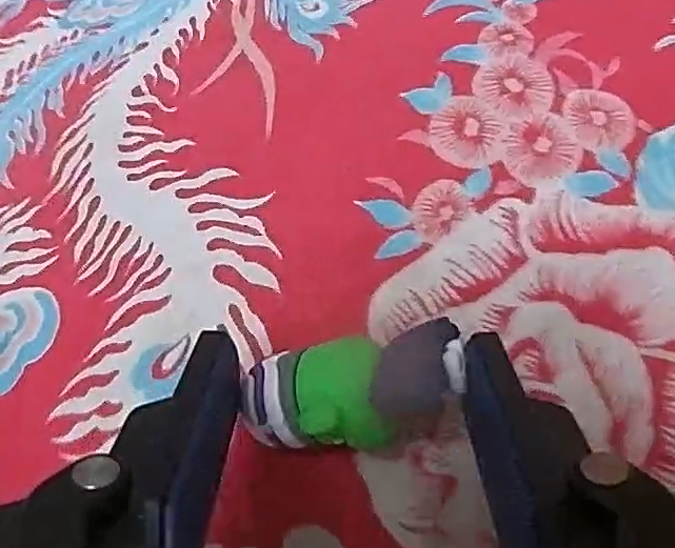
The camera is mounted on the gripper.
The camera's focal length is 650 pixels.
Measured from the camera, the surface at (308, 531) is 13.0 cm away.
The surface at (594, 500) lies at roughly 7.4 cm from the camera.
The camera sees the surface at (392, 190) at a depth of 16.6 cm.
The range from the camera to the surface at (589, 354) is 13.4 cm.
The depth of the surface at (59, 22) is 24.1 cm.
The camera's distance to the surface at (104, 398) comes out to 15.4 cm.
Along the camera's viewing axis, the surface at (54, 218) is 18.7 cm out.
